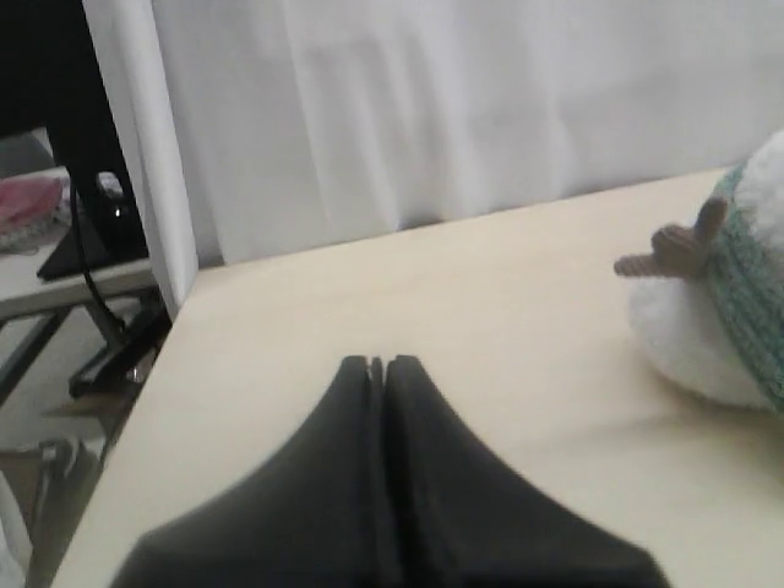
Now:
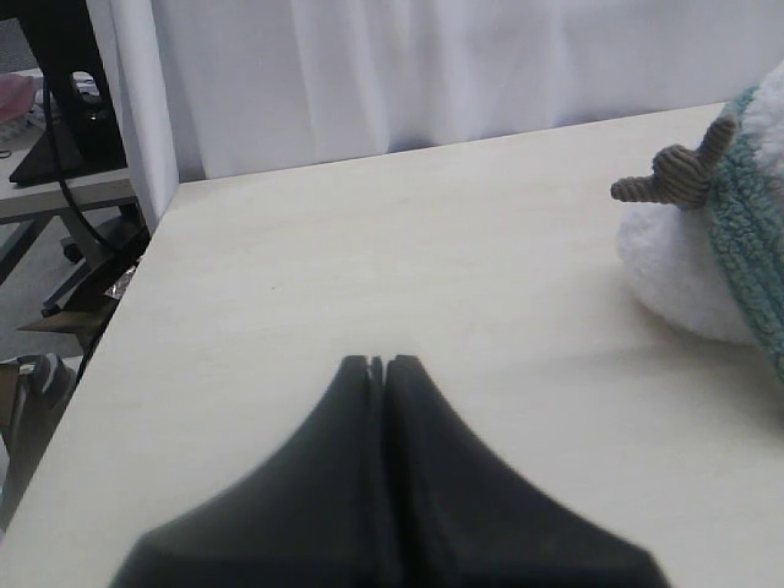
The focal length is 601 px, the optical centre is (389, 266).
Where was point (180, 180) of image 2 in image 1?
[200, 267]
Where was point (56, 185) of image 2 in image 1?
[81, 278]
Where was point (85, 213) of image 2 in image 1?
[107, 303]
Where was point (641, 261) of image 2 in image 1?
[651, 331]
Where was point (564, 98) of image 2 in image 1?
[566, 171]
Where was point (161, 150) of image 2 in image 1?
[181, 240]
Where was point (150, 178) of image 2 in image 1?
[170, 267]
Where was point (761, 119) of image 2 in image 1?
[752, 195]
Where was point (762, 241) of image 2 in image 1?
[767, 311]
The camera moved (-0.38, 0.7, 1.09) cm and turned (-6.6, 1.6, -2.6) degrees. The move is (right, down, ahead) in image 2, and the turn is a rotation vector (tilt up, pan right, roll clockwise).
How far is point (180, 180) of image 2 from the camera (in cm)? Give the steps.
In image 1: (200, 267)
Lens distortion: small
With the camera's turn undone = (200, 267) rotated by (6.6, -1.6, 2.6) degrees = (182, 188)
Parallax in y = 188 - 180 = 8 px, too small to triangulate
Depth by eye ~ 67.3 cm
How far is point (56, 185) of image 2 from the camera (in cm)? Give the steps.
In image 1: (81, 278)
Lens distortion: small
With the camera's turn undone = (81, 278) rotated by (6.6, -1.6, 2.6) degrees = (59, 194)
Parallax in y = 194 - 185 = 9 px, too small to triangulate
Depth by eye ~ 73.2 cm
